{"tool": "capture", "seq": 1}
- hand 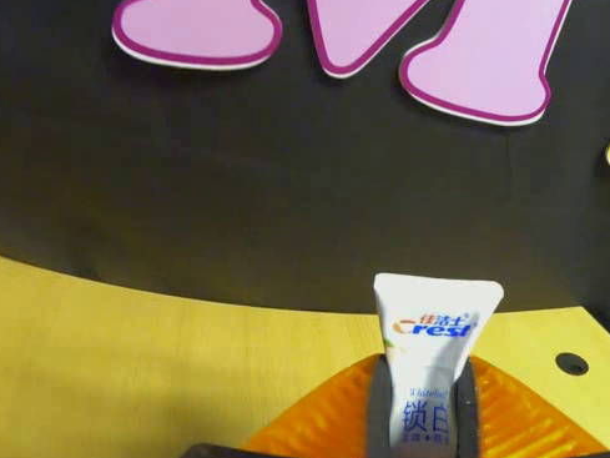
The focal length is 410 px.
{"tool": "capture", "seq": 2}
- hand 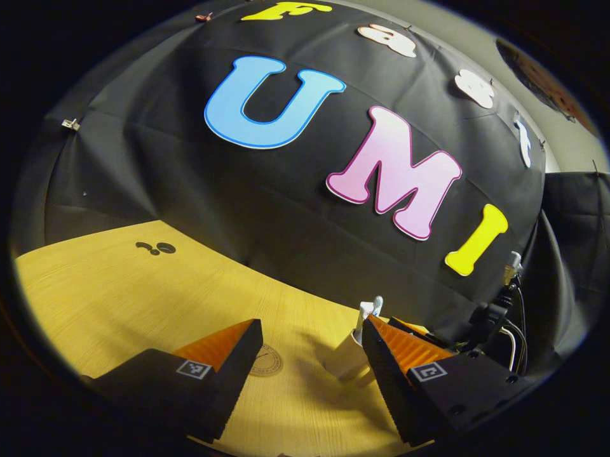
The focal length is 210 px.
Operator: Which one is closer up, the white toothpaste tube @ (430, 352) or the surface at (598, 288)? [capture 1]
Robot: white toothpaste tube @ (430, 352)
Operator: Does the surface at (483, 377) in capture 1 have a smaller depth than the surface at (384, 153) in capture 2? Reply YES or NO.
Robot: YES
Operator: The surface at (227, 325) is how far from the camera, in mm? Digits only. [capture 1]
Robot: 461
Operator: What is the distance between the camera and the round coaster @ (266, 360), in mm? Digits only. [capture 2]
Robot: 249
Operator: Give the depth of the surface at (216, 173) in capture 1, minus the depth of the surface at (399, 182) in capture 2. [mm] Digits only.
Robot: -153
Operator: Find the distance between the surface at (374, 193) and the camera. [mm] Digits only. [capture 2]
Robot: 483
